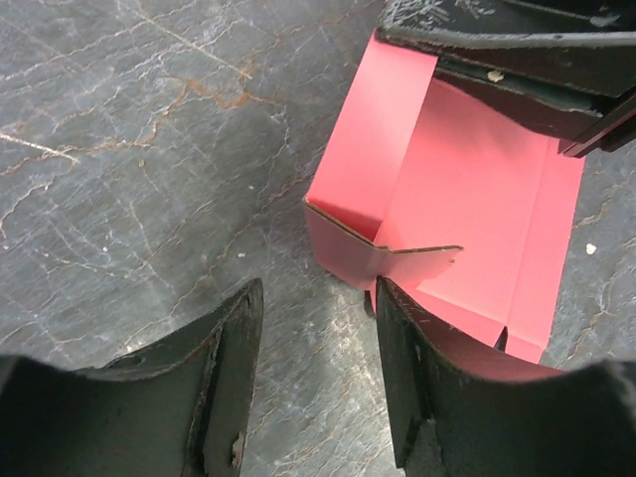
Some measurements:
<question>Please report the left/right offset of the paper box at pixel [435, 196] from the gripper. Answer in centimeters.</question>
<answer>right by 6.2 centimeters</answer>
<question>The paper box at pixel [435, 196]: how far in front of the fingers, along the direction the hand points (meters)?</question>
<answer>approx. 0.069 meters</answer>
